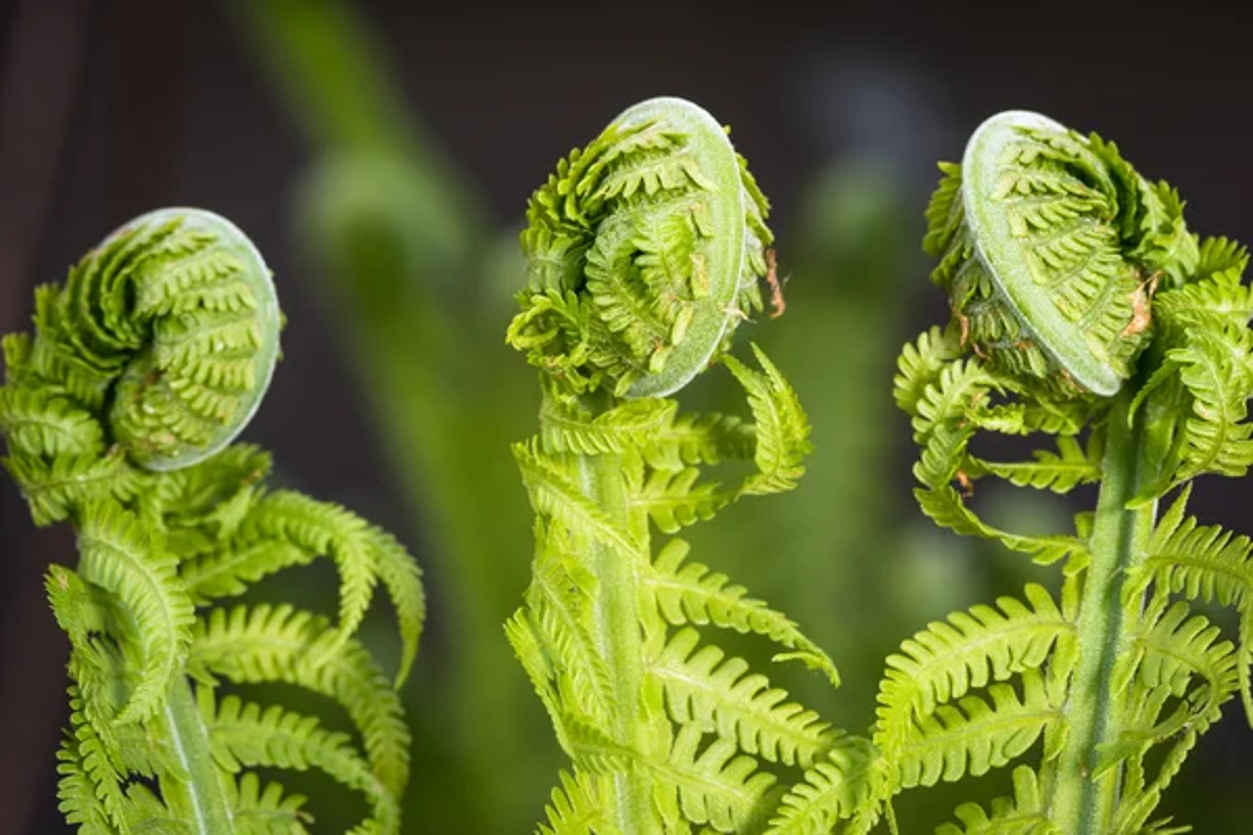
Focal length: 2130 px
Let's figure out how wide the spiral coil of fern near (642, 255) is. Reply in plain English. 32 millimeters or so.
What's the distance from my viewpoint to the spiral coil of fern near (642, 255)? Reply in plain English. Estimated at 272 millimeters.
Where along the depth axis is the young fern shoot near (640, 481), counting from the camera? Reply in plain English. About 291 millimeters from the camera.
